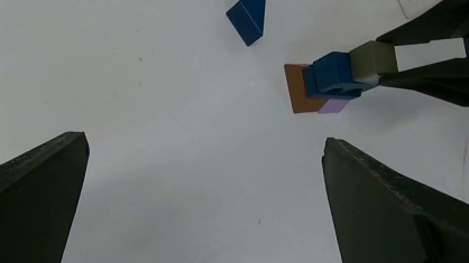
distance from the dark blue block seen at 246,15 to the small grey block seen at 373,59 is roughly 123 mm
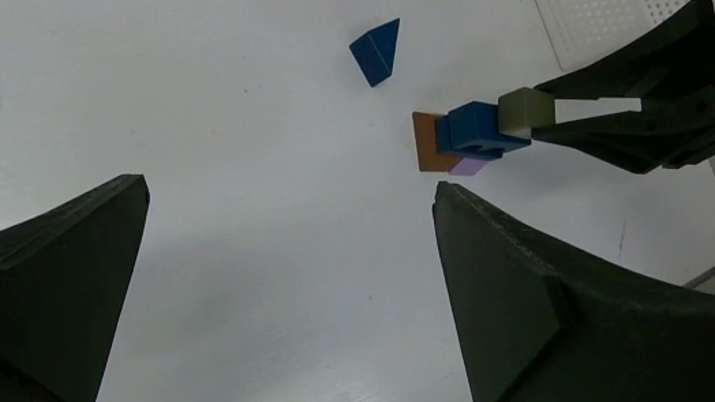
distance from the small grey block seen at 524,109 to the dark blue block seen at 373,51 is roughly 123 mm
